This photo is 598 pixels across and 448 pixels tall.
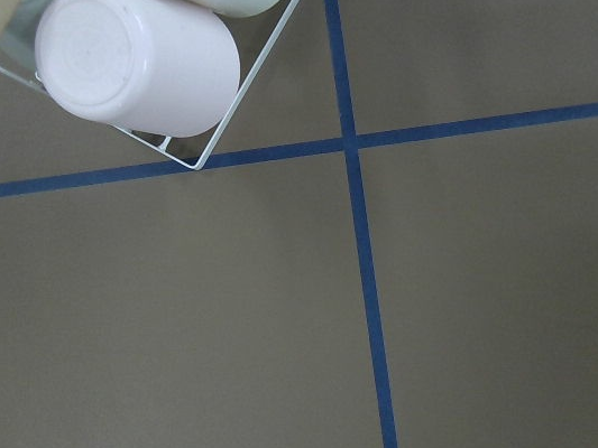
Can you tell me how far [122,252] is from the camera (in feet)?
1.25

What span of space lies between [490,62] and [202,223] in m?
0.24

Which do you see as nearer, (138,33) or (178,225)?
(138,33)

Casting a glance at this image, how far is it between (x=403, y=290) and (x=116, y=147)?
0.762 ft

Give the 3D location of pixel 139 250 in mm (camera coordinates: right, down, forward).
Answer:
(-116, 19, 381)

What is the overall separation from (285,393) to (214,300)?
8.4 cm

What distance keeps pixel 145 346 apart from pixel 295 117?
0.653ft

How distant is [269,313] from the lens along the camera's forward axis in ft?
1.24

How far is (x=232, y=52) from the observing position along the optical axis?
0.926ft

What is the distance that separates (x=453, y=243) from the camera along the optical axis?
1.221ft

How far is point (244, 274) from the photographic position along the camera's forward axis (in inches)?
14.89

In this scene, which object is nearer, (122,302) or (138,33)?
(138,33)

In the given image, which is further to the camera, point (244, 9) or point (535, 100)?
point (535, 100)

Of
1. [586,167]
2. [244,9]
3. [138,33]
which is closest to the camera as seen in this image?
[138,33]

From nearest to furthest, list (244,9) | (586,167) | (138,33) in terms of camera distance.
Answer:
(138,33) < (244,9) < (586,167)

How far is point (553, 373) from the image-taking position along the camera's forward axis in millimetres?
371

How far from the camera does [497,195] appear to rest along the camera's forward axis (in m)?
0.37

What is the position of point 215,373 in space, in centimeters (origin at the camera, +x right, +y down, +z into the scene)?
(-6.0, 10.8, 38.0)

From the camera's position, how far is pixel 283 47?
37.5 centimetres

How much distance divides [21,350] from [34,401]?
0.04 m

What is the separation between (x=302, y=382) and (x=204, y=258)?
114mm

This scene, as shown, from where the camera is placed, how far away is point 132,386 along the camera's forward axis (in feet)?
1.26

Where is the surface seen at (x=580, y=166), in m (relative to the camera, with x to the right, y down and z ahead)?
(0.200, -0.041, 0.367)
